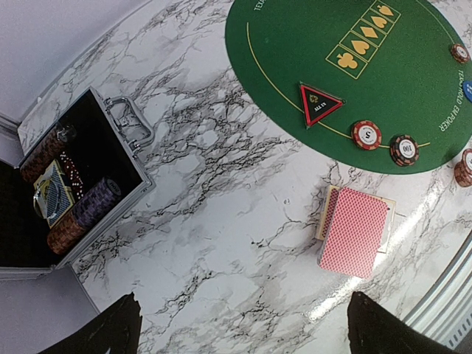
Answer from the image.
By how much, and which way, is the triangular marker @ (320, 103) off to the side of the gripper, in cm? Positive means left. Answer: -10.5
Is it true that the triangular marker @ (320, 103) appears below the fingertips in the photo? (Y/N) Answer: N
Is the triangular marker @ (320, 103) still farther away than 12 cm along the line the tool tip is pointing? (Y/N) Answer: Y
